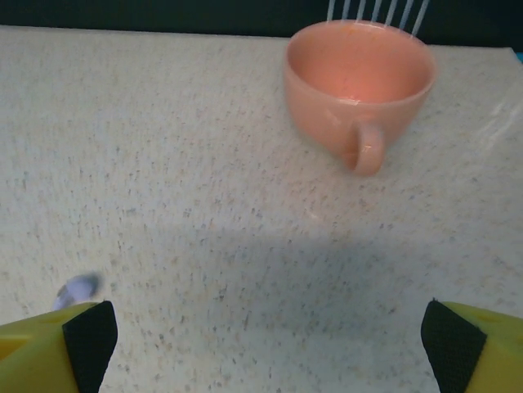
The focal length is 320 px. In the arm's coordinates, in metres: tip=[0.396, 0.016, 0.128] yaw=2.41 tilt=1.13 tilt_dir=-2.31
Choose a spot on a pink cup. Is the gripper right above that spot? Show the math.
Pink cup: at (360, 78)
Where the gripper would land: (265, 383)
Error right in the picture ≈ 0.088 m
Error up in the picture ≈ 0.236 m
Picture right, in the arm's axes = (cos(yaw), sin(yaw)) = (cos(2.41), sin(2.41)) = (-0.744, 0.668)
Picture up, in the arm's axes = (-sin(yaw), cos(yaw)) = (-0.668, -0.744)
Move = error right · picture right + error up · picture up = 0.088 · (-0.744, 0.668) + 0.236 · (-0.668, -0.744) = (-0.223, -0.117) m
Target = tip + move = (0.396, 0.016) + (-0.223, -0.117) = (0.173, -0.101) m
Length of the move = √((-0.223)² + (-0.117)²) = 0.252 m
Lined up (within 0.02 m)? 0.252 ≥ 0.02, so no
